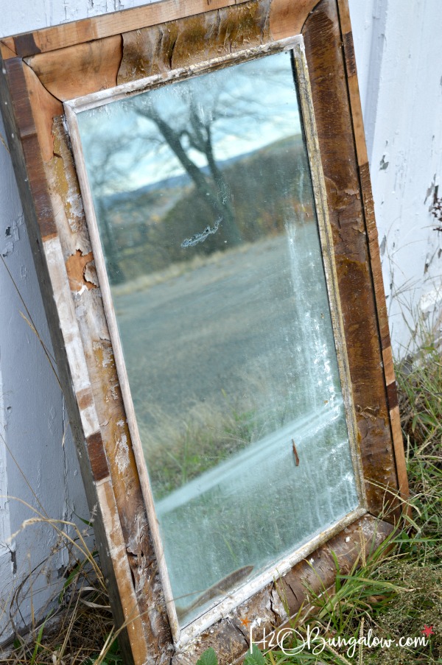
Compute the norm of the vector from point (x=44, y=437) to the mirror glass @ (x=224, y=322).
About 9.9 inches apart.
Quick sanity check: point (x=331, y=20) more than 70 inches out from the camera? (yes/no)
no
i need the depth for point (x=44, y=437)
I'd say 41.7 inches.
Checking: how far is point (x=6, y=432) from point (x=331, y=20)?
My estimate is 22.8 inches.
Say the depth of the mirror glass.
39.8 inches or so.
Range to point (x=6, y=432)?
40.1 inches or so.
Point (x=143, y=408): less than 67 inches from camera? (yes/no)
yes
